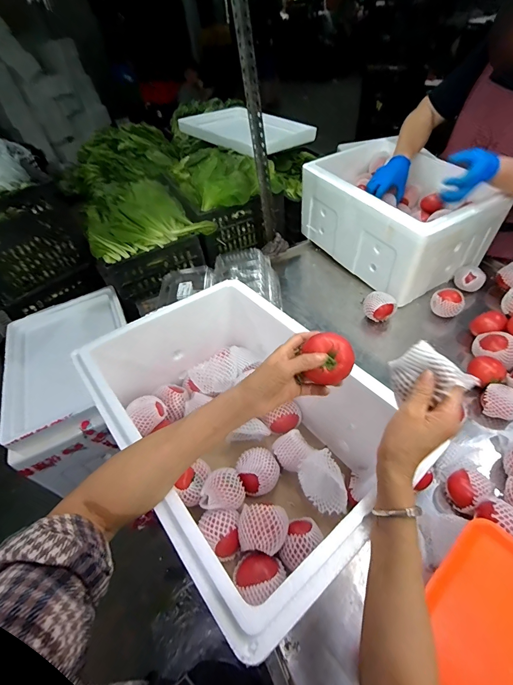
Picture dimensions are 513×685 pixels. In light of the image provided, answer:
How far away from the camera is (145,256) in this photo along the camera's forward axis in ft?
3.43

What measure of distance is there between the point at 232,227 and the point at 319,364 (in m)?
0.91

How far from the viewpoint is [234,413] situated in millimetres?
396

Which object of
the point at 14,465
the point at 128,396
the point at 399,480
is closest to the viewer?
the point at 399,480

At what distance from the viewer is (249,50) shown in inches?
31.59

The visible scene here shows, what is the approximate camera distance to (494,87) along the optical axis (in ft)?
2.82

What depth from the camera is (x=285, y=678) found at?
0.46 meters

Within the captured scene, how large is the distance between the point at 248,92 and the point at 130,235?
0.52m

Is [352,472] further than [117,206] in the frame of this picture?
No

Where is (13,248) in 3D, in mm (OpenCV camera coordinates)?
(-692, -267, 943)

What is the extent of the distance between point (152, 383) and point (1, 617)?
470 millimetres

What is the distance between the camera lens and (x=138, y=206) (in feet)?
3.52

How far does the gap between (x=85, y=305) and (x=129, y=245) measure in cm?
23.5

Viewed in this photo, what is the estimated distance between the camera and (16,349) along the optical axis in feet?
3.00

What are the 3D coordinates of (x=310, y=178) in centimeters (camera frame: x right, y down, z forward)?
(17.1, -52.0, 104.5)

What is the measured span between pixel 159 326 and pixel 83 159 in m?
1.35

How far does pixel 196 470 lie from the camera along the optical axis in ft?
1.87

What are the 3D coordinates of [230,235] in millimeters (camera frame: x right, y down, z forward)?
(-94, -387, 1199)

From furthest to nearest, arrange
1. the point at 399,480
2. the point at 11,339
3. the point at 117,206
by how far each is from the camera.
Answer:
the point at 117,206 → the point at 11,339 → the point at 399,480

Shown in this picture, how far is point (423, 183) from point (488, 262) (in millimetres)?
335

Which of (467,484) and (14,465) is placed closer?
(467,484)

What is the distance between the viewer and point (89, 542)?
0.994 ft

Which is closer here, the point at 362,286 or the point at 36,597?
the point at 36,597
